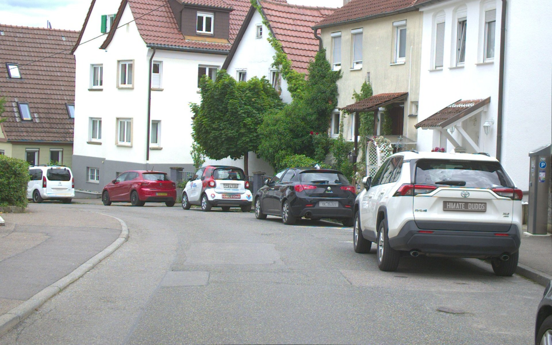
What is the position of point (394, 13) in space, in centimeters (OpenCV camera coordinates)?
(371, -478, 3046)

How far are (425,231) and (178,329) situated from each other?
16.0ft

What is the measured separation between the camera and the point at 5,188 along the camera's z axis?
2219 cm

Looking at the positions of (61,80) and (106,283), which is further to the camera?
(61,80)

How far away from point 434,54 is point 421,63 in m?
0.79

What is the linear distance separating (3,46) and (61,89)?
4205mm

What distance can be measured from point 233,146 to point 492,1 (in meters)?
15.4

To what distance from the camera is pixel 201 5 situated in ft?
162

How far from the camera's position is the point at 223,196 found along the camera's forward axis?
32393mm

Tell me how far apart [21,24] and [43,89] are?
4.68 meters

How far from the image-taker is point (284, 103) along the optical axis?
3891cm

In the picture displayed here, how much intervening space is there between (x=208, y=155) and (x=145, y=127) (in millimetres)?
6310

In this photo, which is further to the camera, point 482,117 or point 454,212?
point 482,117

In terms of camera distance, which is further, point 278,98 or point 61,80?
point 61,80

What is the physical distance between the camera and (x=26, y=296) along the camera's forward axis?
9.74 m

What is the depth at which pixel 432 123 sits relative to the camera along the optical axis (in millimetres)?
25409

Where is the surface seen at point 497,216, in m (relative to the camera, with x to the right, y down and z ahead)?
(2.86, 0.60, 12.64)

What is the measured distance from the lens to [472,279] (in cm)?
1312

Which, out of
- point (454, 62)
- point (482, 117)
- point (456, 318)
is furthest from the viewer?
point (454, 62)

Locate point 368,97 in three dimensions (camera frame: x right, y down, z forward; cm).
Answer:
(311, -236, 3252)

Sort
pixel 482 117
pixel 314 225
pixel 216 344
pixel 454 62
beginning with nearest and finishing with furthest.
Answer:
1. pixel 216 344
2. pixel 314 225
3. pixel 482 117
4. pixel 454 62

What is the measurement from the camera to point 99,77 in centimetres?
5337

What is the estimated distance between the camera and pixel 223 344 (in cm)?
790
